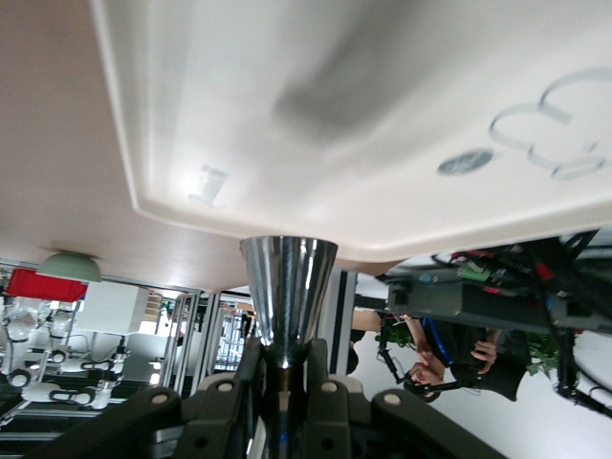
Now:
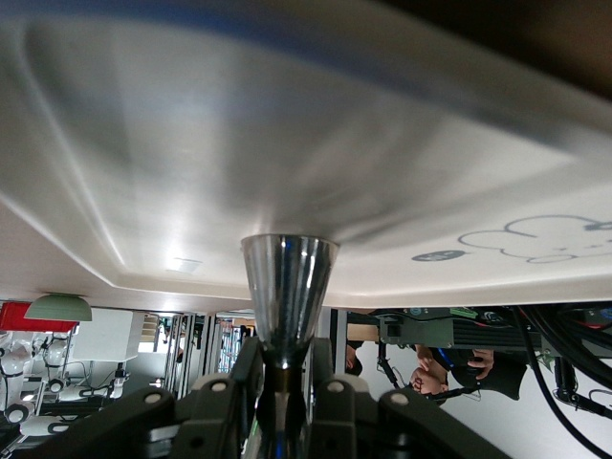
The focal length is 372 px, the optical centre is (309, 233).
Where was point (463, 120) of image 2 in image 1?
out of view
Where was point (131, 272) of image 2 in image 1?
[154, 198]
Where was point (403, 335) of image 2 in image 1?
[410, 303]
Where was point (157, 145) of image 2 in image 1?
out of view
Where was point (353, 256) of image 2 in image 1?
[380, 165]
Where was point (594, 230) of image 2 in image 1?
out of view
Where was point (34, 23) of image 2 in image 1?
out of view
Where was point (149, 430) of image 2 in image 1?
on the gripper
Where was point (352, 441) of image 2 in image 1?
on the gripper
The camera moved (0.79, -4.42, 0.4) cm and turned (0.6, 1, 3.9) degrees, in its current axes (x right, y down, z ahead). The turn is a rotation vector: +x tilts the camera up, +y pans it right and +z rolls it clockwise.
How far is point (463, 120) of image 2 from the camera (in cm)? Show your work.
In image 1: out of view, so can't triangulate
Depth by eye ≈ 6.0 cm
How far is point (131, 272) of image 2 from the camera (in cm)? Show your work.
In image 1: (154, 198)
Lens distortion: small
Corrected for the turn = (154, 198) rotated by (-0.6, -1, -3.9) degrees = (145, 213)
Disparity in y = 213 - 272 = -59 px
Pixels from centre = 213 - 233 = -20 px
Depth = (focal length · move down - pixels from centre · move ahead) / disparity = (372 · (-4.42) - (-20) · 0.4) / (-59) = (-1644.24 - (-8)) / (-59) = -1636.24 / (-59) = 27.7 cm
